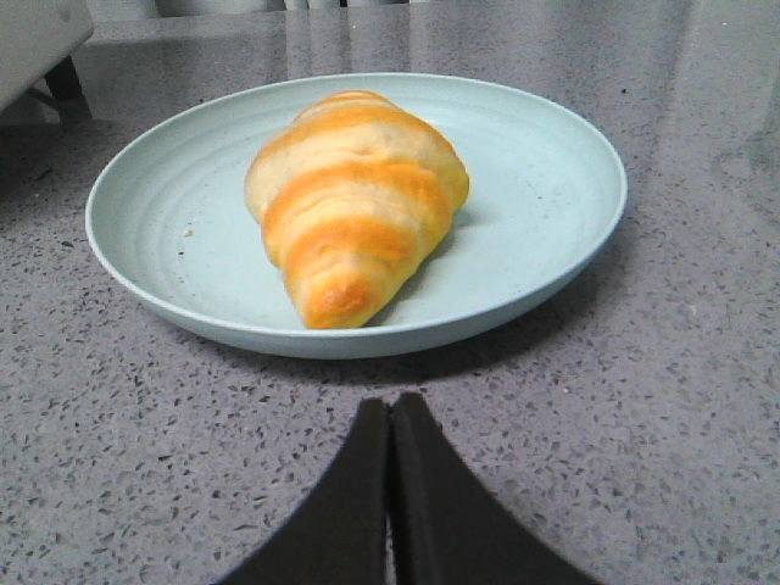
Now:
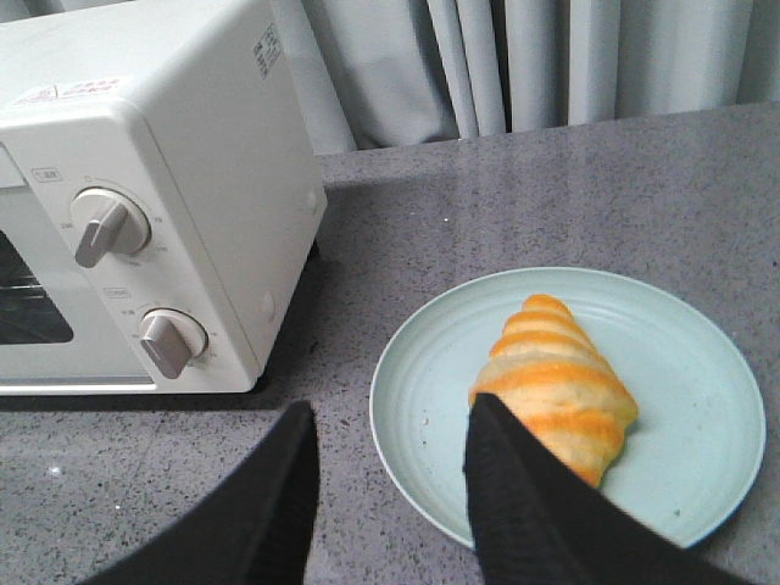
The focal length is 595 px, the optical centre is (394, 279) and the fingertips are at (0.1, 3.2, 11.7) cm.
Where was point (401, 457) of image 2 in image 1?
[137, 262]
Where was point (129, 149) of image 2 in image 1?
out of view
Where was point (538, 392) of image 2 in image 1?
[332, 139]
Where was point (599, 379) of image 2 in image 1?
[415, 123]
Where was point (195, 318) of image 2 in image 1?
out of view
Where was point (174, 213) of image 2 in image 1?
out of view
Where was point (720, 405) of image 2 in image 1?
[571, 189]
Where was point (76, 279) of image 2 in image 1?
out of view
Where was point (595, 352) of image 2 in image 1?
[415, 117]
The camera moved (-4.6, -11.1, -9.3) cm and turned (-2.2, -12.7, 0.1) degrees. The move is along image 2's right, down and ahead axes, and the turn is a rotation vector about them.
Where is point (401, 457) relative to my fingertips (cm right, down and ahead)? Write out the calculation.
In image 1: (137, 262)
Lens distortion: small
Corrected for the turn = (137, 262) rotated by (2.2, 12.7, -0.1) degrees = (282, 241)
Shift in y = 241 - 457 = -216 px
Pixels from centre = 241 - 279 = -38 px
Depth = (focal length * move down - pixels from centre * move ahead) / shift = (595 * (-11.1) - (-38) * (-9.3)) / (-216) = (-6604.5 - 353.4) / (-216) = -6957.9 / (-216) = 32.2 cm
Right of the camera = (x - centre x) * depth / focal length = (401 - 394) * 32.2 / 595 = 0.4 cm
Down from the camera = (y - centre y) * depth / focal length = (457 - 279) * 32.2 / 595 = 9.6 cm
From the fingertips = (right, down, depth) - fingertips = (0.4, 9.6, 32.2) - (0.1, 3.2, 11.7) = (0.3, 6.4, 20.5) cm
If I closed now, would that point be between the fingertips? no
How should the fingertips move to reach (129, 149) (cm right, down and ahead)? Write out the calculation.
In image 1: out of view, so can't triangulate
Depth ~ 26.1 cm
Right of the camera = (x - centre x) * depth / focal length = (129 - 394) * 26.1 / 595 = -11.6 cm
Down from the camera = (y - centre y) * depth / focal length = (149 - 279) * 26.1 / 595 = -5.7 cm
From the fingertips = (right, down, depth) - fingertips = (-11.6, -5.7, 26.1) - (0.1, 3.2, 11.7) = (-11.7, -8.9, 14.4) cm
If I closed now, would that point be between the fingertips? no
